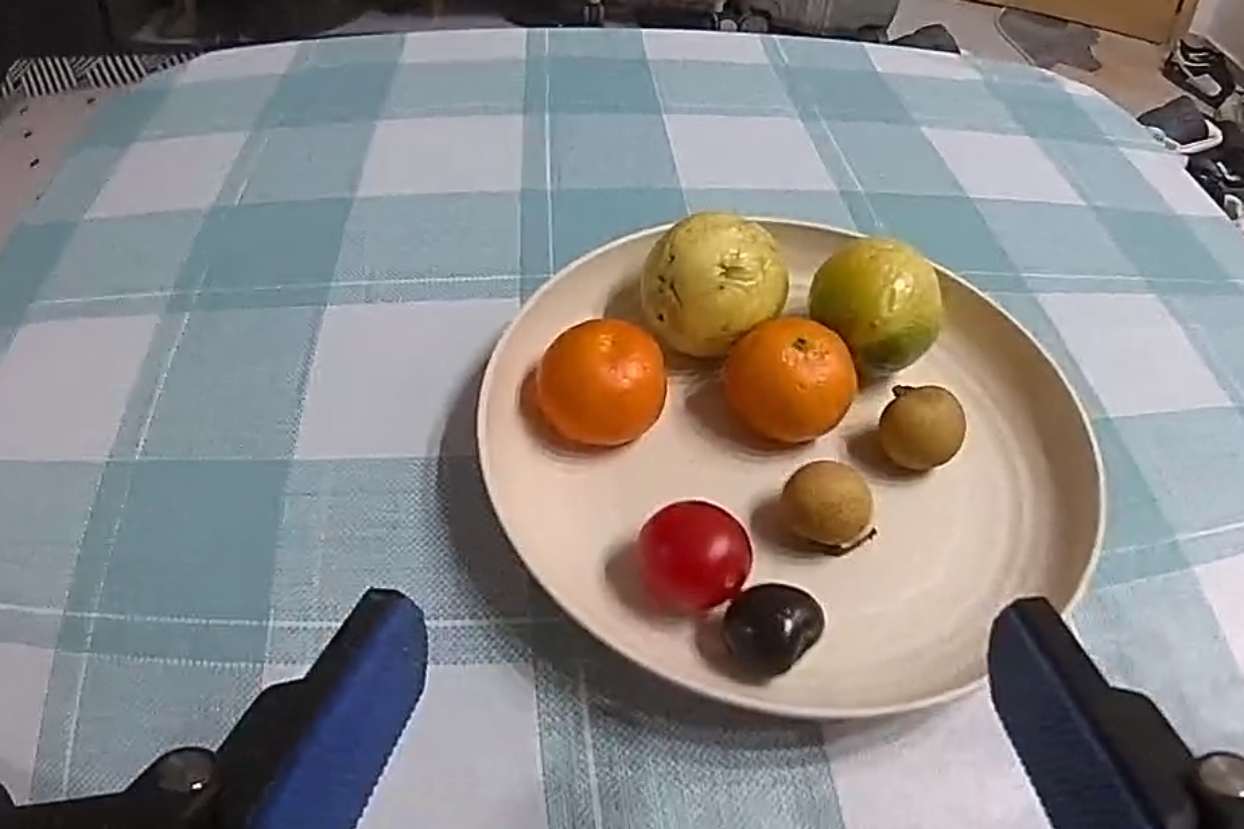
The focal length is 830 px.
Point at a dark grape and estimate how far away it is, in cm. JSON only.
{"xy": [773, 631], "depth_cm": 20.2}
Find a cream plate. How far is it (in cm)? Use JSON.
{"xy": [964, 572], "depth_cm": 24.4}
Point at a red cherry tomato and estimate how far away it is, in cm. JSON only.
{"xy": [692, 557], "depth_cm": 21.1}
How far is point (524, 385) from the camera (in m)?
0.262
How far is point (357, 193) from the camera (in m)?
0.352
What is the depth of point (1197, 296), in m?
0.380
